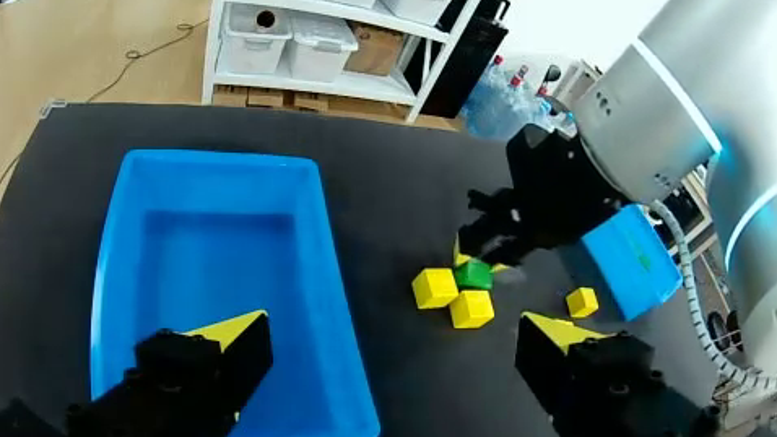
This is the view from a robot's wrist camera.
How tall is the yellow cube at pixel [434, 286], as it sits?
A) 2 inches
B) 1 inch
B
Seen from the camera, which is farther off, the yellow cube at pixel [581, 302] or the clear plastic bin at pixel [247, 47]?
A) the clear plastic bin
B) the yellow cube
A
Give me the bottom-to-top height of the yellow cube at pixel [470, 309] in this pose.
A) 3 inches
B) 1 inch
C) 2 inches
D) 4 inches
B
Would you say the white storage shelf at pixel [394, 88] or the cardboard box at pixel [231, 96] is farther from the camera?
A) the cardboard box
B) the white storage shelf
B
